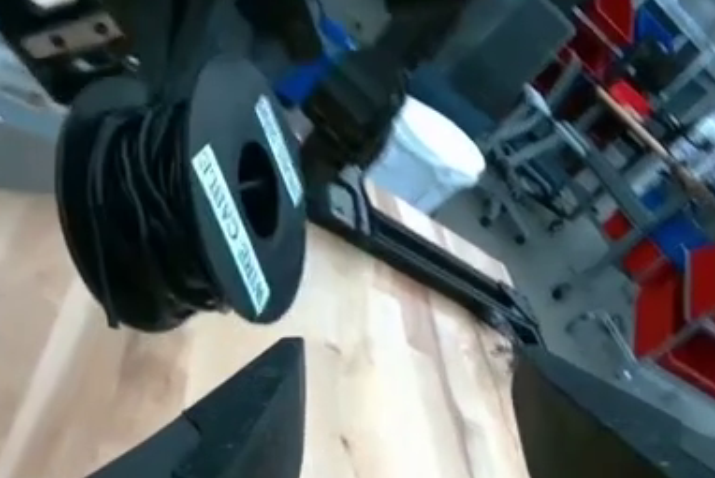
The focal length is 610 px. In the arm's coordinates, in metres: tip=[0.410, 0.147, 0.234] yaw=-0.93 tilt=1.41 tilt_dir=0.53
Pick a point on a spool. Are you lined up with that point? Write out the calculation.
Spool: at (234, 139)
Where the gripper would land if lowered vertically: below the picture
Gap right in the picture ≈ -0.045 m
Gap up in the picture ≈ 0.056 m
Picture right, in the arm's axes = (cos(yaw), sin(yaw)) = (cos(-0.93), sin(-0.93)) = (0.598, -0.802)
Picture up, in the arm's axes = (-sin(yaw), cos(yaw)) = (0.802, 0.598)
Move = gap right × picture right + gap up × picture up = -0.045 × (0.598, -0.802) + 0.056 × (0.802, 0.598) = (0.018, 0.070) m
Goal = tip + move = (0.410, 0.147) + (0.018, 0.070) = (0.428, 0.217) m
Distance to move = √(0.018² + 0.070²) = 0.072 m
Lined up (within 0.02 m)? 0.072 ≥ 0.02, so no
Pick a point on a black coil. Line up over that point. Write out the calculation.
Black coil: at (148, 244)
Where the gripper would land if lowered vertically: below the picture
Gap right in the picture ≈ -0.050 m
Gap up in the picture ≈ 0.030 m
Picture right, in the arm's axes = (cos(yaw), sin(yaw)) = (cos(-0.93), sin(-0.93)) = (0.598, -0.802)
Picture up, in the arm's axes = (-sin(yaw), cos(yaw)) = (0.802, 0.598)
Move = gap right × picture right + gap up × picture up = -0.050 × (0.598, -0.802) + 0.030 × (0.802, 0.598) = (-0.006, 0.058) m
Goal = tip + move = (0.410, 0.147) + (-0.006, 0.058) = (0.404, 0.205) m
Distance to move = √((-0.006)² + 0.058²) = 0.058 m
Lined up to begin with (within 0.02 m)? 0.058 ≥ 0.02, so no
